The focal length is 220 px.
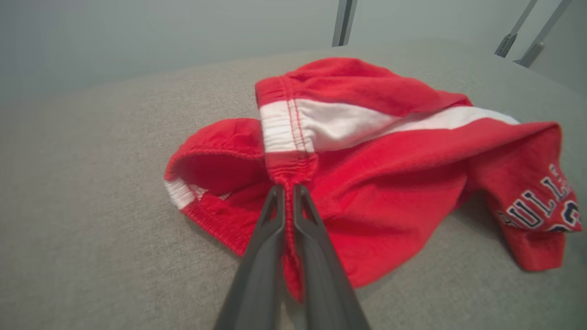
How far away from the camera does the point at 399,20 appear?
744 millimetres

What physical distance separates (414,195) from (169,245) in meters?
0.150

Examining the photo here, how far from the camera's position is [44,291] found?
117mm

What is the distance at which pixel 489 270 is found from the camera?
0.485 feet

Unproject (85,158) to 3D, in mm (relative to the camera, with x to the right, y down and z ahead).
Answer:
(-172, -14, 181)

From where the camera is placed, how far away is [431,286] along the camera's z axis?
139 mm

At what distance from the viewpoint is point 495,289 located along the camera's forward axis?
0.142 meters

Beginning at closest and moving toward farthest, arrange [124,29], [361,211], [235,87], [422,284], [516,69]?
[361,211] → [422,284] → [235,87] → [516,69] → [124,29]

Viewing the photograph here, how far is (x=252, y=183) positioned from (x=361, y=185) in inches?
2.70

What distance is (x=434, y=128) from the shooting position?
0.140 meters

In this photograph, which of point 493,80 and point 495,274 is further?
point 493,80

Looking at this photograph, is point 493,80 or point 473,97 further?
point 493,80

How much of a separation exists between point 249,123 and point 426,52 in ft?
1.363

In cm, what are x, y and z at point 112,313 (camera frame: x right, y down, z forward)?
(-9.6, 7.3, 11.5)

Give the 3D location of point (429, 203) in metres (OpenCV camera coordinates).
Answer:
(0.080, 0.017, 0.131)

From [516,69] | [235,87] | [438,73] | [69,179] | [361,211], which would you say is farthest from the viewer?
[516,69]

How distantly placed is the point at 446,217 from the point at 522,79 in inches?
14.64

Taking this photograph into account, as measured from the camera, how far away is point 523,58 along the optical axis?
36.25 inches

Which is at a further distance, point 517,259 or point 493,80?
point 493,80

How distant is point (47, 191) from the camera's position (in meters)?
0.158

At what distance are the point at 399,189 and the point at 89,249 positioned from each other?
18.9 centimetres

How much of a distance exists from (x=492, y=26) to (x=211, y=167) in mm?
1371

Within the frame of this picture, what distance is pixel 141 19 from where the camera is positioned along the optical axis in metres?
0.466
